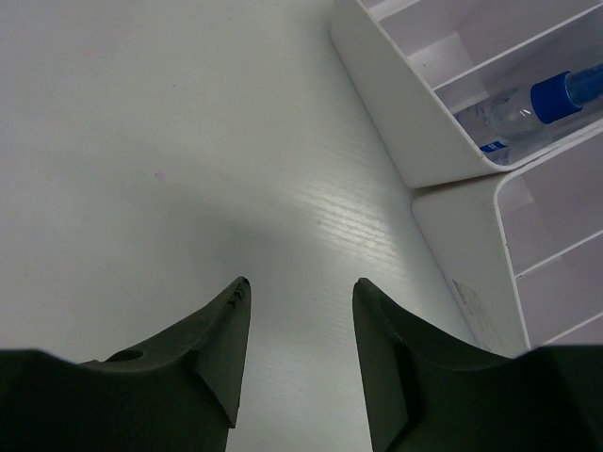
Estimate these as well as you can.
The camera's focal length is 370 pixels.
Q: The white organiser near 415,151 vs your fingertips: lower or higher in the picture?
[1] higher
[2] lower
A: 1
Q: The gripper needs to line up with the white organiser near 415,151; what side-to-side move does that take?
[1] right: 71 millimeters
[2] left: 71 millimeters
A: 1
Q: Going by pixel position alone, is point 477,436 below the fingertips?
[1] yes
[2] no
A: 1
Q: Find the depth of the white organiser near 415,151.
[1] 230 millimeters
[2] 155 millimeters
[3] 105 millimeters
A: 1
